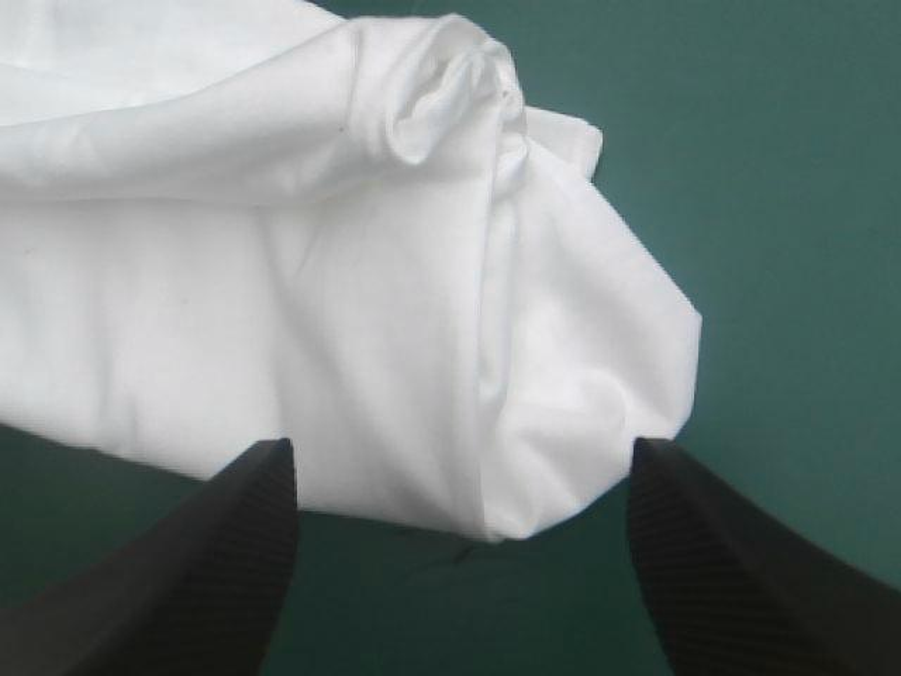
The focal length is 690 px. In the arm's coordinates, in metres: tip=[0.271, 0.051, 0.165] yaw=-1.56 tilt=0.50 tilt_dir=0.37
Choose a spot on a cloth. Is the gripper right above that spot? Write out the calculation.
Cloth: at (296, 221)
Where the gripper would land: (499, 449)
Offset right in the picture ≈ -0.062 m
Offset up in the picture ≈ 0.065 m
Picture right, in the arm's axes = (cos(yaw), sin(yaw)) = (cos(-1.56), sin(-1.56)) = (0.011, -1.000)
Picture up, in the arm's axes = (-sin(yaw), cos(yaw)) = (1.000, 0.011)
Move = offset right × picture right + offset up × picture up = -0.062 × (0.011, -1.000) + 0.065 × (1.000, 0.011) = (0.064, 0.063) m
Target = tip + move = (0.271, 0.051) + (0.064, 0.063) = (0.335, 0.114) m
Distance to move = √(0.064² + 0.063²) = 0.090 m
Lined up (within 0.02 m)? 0.090 ≥ 0.02, so no
